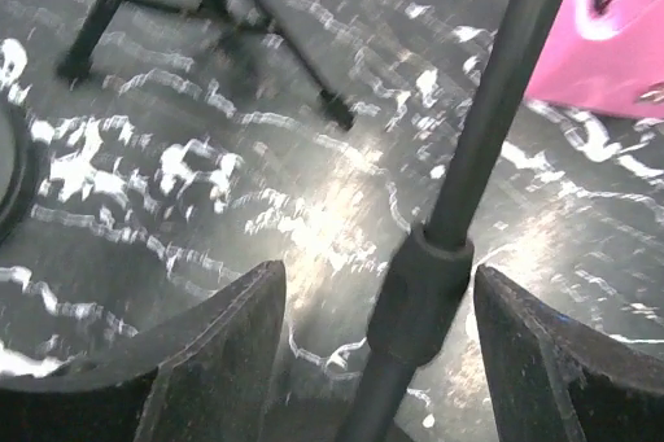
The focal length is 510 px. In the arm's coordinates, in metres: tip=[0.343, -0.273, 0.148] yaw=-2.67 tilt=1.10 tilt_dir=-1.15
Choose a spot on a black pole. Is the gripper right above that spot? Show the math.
Black pole: at (427, 280)
Spot straight below the gripper: (378, 276)
Gap right in the image ≈ 0.011 m
Gap up in the image ≈ -0.002 m
Image right, in the arm's axes = (cos(yaw), sin(yaw)) = (cos(-2.67), sin(-2.67)) = (-0.891, -0.454)
Image up, in the arm's axes = (-sin(yaw), cos(yaw)) = (0.454, -0.891)
Move = gap right · image right + gap up · image up = 0.011 · (-0.891, -0.454) + (-0.002) · (0.454, -0.891) = (-0.011, -0.003) m
New position = tip + move = (0.343, -0.273) + (-0.011, -0.003) = (0.332, -0.276) m
Length of the move = √((-0.011)² + (-0.003)²) = 0.011 m
Lined up (within 0.02 m)? 0.011 < 0.02, so yes
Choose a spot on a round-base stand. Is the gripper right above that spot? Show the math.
Round-base stand: at (300, 423)
Spot straight below the gripper: (378, 276)
Gap right in the image ≈ -0.026 m
Gap up in the image ≈ -0.059 m
Image right, in the arm's axes = (cos(yaw), sin(yaw)) = (cos(-2.67), sin(-2.67)) = (-0.891, -0.454)
Image up, in the arm's axes = (-sin(yaw), cos(yaw)) = (0.454, -0.891)
Move = gap right · image right + gap up · image up = -0.026 · (-0.891, -0.454) + (-0.059) · (0.454, -0.891) = (-0.004, 0.064) m
New position = tip + move = (0.343, -0.273) + (-0.004, 0.064) = (0.339, -0.209) m
Length of the move = √((-0.004)² + 0.064²) = 0.064 m
Lined up (within 0.02 m)? 0.064 ≥ 0.02, so no
